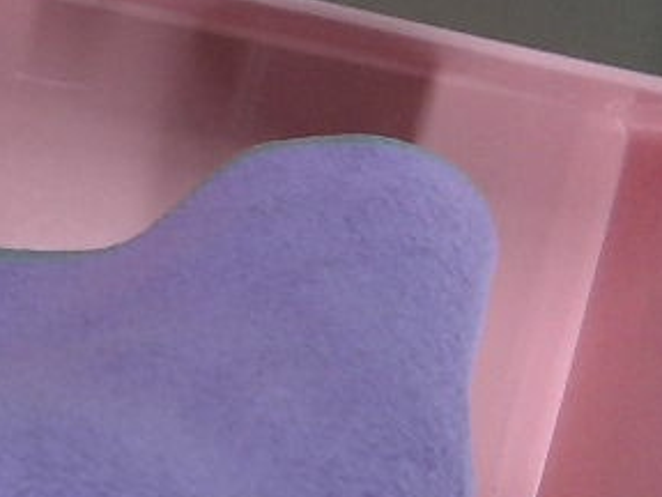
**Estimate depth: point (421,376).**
211 millimetres

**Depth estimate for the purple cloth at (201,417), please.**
200 millimetres

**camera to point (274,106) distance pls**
401 millimetres

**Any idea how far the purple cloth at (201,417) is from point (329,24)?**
149 millimetres

